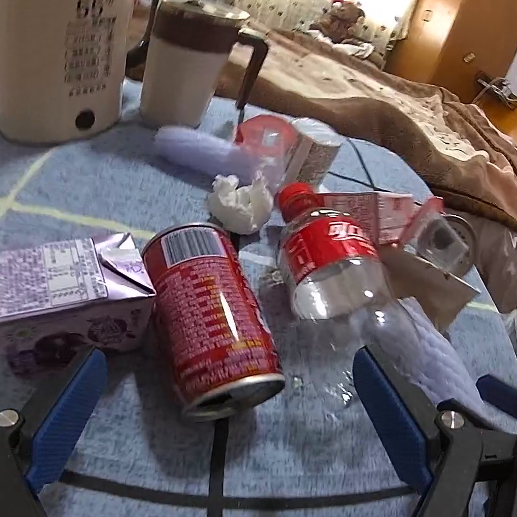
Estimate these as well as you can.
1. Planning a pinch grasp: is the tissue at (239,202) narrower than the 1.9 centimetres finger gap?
no
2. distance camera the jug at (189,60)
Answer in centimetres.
roughly 27.4 centimetres
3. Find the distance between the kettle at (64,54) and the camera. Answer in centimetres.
roughly 21.7 centimetres
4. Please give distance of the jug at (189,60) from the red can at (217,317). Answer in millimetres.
roughly 250 millimetres
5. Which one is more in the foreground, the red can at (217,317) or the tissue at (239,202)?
the red can
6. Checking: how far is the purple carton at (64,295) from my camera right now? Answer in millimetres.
roughly 116 millimetres
